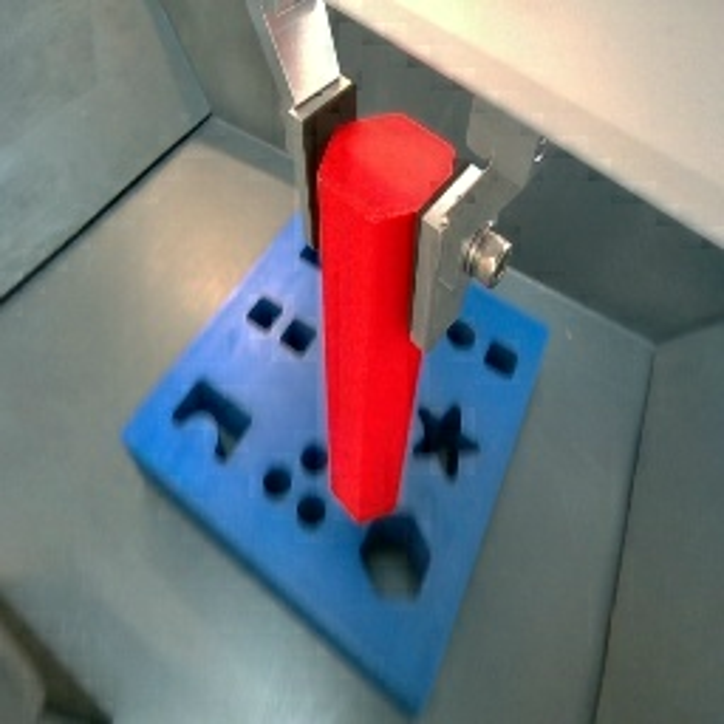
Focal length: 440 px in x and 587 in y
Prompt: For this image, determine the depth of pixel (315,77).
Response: Relative to the camera, pixel (315,77) sits at a depth of 120 mm.

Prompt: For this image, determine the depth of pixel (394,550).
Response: Relative to the camera, pixel (394,550) sits at a depth of 310 mm.

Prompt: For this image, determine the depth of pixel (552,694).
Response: Relative to the camera, pixel (552,694) sits at a depth of 275 mm.

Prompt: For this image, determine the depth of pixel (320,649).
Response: Relative to the camera, pixel (320,649) sits at a depth of 284 mm.

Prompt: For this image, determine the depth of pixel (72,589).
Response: Relative to the camera, pixel (72,589) sits at a depth of 296 mm.

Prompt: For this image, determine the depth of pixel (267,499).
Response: Relative to the camera, pixel (267,499) sits at a depth of 278 mm.

